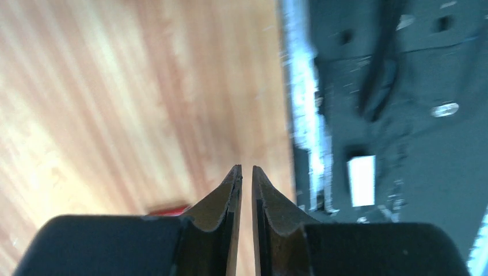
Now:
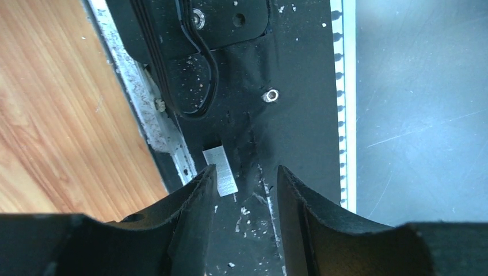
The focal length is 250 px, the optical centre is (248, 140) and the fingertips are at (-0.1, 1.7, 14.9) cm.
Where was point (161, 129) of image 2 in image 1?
[310, 126]
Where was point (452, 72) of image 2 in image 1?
out of view
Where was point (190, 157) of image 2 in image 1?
[329, 160]
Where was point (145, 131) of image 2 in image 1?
[293, 125]
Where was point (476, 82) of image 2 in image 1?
out of view
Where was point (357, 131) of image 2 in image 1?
out of view
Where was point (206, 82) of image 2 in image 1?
[378, 86]
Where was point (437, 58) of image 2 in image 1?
out of view
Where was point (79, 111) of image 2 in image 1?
[239, 96]
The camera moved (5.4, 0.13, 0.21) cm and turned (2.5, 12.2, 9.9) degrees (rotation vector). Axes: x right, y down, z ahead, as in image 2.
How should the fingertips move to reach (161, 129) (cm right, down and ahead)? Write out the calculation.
In image 1: (310, 126)
Lens distortion: small
With the camera's turn undone = (310, 126) rotated by (-2.5, -12.2, -9.9) degrees = (253, 132)
Parallax in x = 253 − 161 = 92 px
Pixels from centre = 253 − 248 = 5 px
Depth = (focal length × move right − pixels from centre × move ahead) / parallax = (250 × 5.4 − 5 × 0.21) / 92 = (1350 − 1.05) / 92 = 1348.95 / 92 = 14.7 cm
Right of the camera = (x − centre x) × depth / focal length = (161 − 248) × 14.7 / 250 = -5.1 cm
Down from the camera = (y − centre y) × depth / focal length = (129 − 140) × 14.7 / 250 = -0.6 cm
From the fingertips = (right, down, depth) − fingertips = (-5.1, -0.6, 14.7) − (-0.1, 1.7, 14.9) = (-5.0, -2.3, -0.2) cm
Would the fingertips close on that exact spot? no
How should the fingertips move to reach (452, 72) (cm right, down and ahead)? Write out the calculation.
In image 1: out of view, so can't triangulate
Estimated depth ≈ 15.7 cm
Right of the camera ≈ 13.0 cm
Down from the camera ≈ -4.4 cm
From the fingertips = (right, down, depth) − fingertips = (13.0, -4.4, 15.7) − (-0.1, 1.7, 14.9) = (13.1, -6.1, 0.8) cm
Would the fingertips close on that exact spot? no
